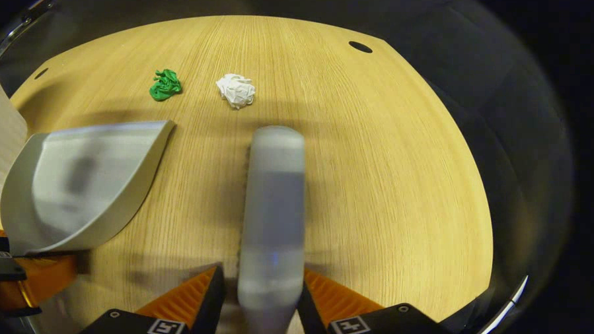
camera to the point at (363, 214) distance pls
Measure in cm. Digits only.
17.0
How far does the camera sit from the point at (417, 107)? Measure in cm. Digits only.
27.6
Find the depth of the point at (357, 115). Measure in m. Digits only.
0.228
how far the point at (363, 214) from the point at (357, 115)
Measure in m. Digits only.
0.125
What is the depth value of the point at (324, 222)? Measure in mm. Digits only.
159
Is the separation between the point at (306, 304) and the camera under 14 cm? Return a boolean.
true
